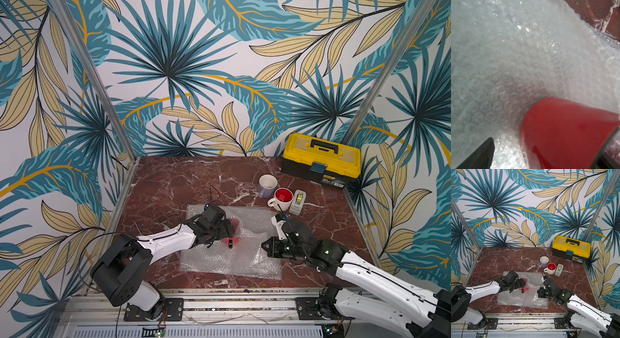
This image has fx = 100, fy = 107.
more remote of the surface at column 460, row 103 and the surface at column 468, row 165: The surface at column 460, row 103.
closest to lens, the surface at column 535, row 17 or the surface at column 473, row 65: The surface at column 473, row 65.
the surface at column 495, row 123 depth: 10 centimetres.
the surface at column 510, row 56 depth (from camera): 11 centimetres.
